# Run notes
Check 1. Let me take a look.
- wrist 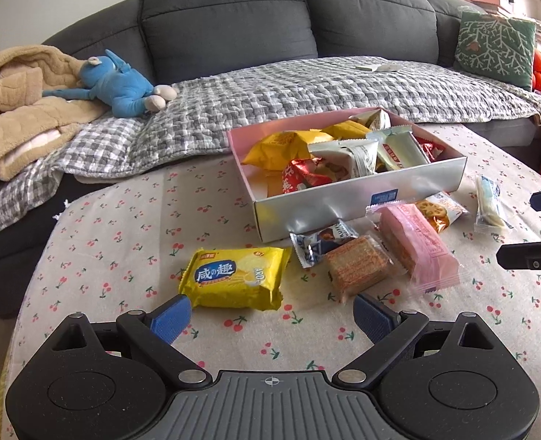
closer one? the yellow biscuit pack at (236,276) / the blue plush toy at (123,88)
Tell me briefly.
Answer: The closer one is the yellow biscuit pack.
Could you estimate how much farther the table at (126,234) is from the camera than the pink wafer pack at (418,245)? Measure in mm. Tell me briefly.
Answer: 105 millimetres.
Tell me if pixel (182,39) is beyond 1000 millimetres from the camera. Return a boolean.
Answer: false
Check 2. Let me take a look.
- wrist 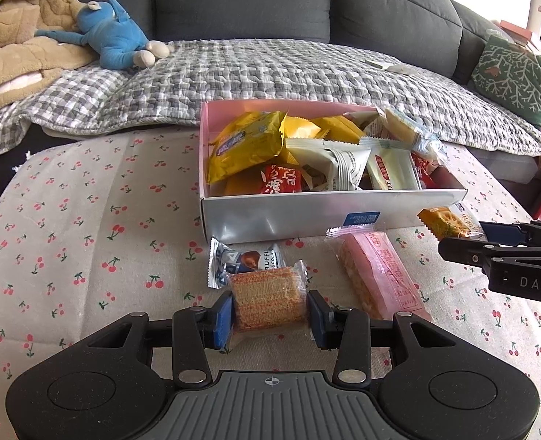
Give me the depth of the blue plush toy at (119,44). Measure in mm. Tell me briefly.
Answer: 459 millimetres from the camera.
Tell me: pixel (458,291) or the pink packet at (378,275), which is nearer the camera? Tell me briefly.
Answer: The pink packet at (378,275) is closer to the camera.
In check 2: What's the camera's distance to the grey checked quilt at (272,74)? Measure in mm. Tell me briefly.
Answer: It's about 372 millimetres away.
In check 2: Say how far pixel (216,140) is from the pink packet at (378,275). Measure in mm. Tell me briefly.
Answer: Close to 208 millimetres.
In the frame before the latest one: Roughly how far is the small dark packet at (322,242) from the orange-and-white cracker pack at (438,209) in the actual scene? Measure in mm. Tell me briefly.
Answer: 125 millimetres or so.
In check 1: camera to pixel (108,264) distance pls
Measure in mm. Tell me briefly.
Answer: Roughly 249 millimetres from the viewpoint.
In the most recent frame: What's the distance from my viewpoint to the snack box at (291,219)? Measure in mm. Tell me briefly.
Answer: I'd say 198 millimetres.
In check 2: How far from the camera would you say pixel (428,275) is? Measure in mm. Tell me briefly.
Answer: Maybe 194 millimetres.
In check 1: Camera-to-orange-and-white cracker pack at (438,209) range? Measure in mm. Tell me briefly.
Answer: 228 millimetres, roughly.
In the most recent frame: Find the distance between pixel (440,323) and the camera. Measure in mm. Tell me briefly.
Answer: Maybe 162 millimetres.
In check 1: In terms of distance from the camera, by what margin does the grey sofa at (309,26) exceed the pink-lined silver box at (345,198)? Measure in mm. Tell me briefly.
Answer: By about 547 millimetres.
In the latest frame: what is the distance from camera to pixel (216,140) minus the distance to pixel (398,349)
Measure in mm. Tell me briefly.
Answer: 202 millimetres, approximately.
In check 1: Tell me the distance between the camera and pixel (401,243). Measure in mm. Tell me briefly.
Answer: It's 191 millimetres away.
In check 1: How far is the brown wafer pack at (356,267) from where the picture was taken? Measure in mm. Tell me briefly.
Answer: The brown wafer pack at (356,267) sits about 187 millimetres away.
